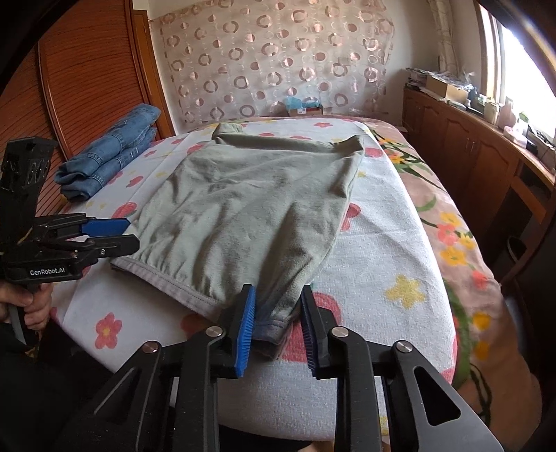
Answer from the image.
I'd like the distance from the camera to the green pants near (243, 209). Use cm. 21.3 cm
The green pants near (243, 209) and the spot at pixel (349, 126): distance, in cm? 34.1 cm
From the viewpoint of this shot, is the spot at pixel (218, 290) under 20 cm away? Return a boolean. true
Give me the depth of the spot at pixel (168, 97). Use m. 1.738 m
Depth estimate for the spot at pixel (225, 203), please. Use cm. 22.3 cm
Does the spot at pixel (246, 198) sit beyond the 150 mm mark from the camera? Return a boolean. true
